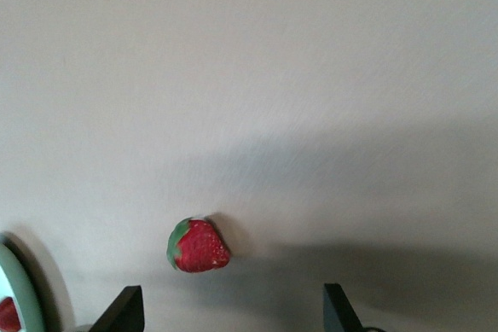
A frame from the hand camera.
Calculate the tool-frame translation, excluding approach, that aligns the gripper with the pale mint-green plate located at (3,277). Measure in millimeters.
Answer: Left: 281 millimeters; down: 87 millimeters.
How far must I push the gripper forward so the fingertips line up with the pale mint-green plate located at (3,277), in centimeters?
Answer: 21.1 centimeters.
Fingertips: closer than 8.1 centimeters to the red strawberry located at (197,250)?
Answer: Yes.
